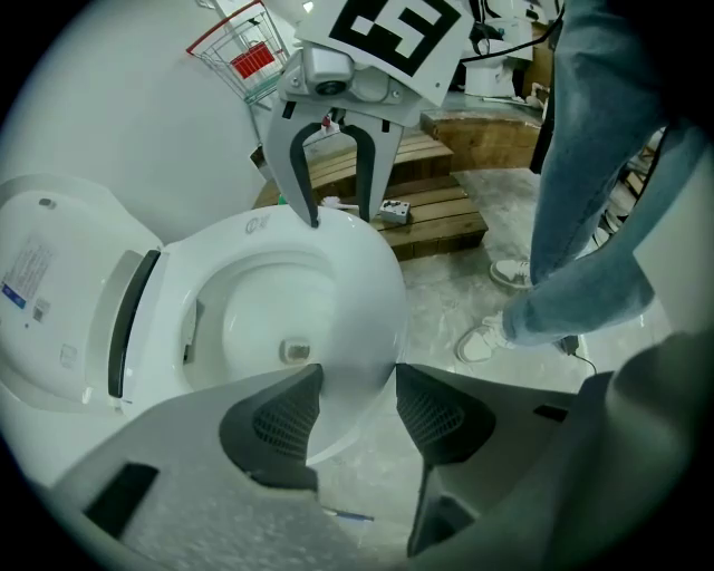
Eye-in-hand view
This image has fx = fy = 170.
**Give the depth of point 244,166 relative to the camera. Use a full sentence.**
The depth at point 244,166 is 73.3 cm.

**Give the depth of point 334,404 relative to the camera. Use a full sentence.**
The depth at point 334,404 is 9.7 cm.

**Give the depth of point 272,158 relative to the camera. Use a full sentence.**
The depth at point 272,158 is 10.5 cm.

